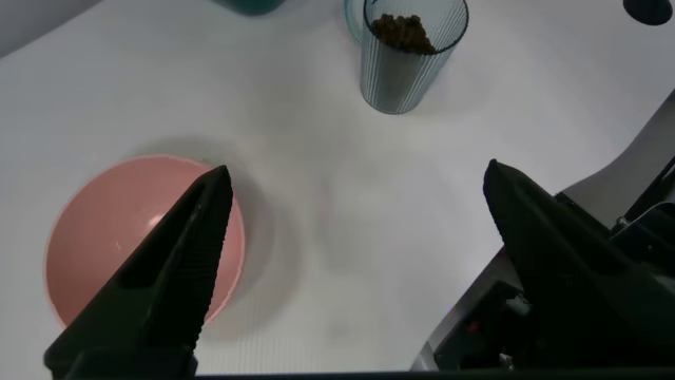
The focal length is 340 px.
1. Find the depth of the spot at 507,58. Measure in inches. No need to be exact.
15 in
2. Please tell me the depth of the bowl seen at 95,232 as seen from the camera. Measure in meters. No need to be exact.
0.28 m
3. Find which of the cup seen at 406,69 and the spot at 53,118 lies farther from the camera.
the spot at 53,118
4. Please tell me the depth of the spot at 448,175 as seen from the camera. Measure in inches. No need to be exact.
13 in
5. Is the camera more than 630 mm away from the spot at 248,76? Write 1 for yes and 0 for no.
0
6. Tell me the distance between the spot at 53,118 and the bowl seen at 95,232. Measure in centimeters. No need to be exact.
16 cm
